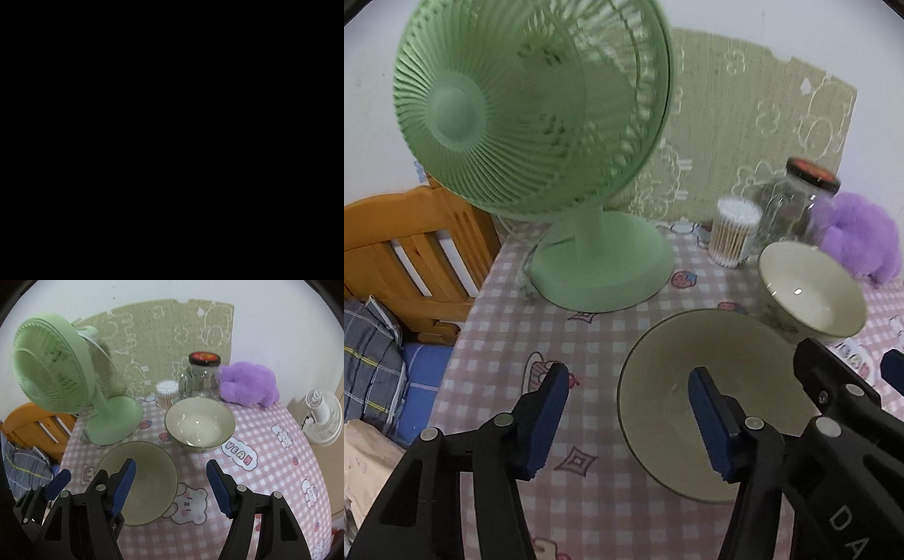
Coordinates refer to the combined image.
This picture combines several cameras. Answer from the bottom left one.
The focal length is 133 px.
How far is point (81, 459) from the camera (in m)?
0.262
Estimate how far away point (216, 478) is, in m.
0.091
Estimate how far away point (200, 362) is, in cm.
23.9
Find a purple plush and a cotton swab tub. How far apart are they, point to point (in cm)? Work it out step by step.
Purple plush: at (249, 385), depth ≈ 30.0 cm
Cotton swab tub: at (167, 393), depth ≈ 28.9 cm
Difference across the image ≈ 22.4 cm
Depth difference = 30.0 - 28.9 = 1.1 cm
Distance = sqrt(difference across the image^2 + depth difference^2) = sqrt(22.4^2 + 1.1^2) = 22.4 cm
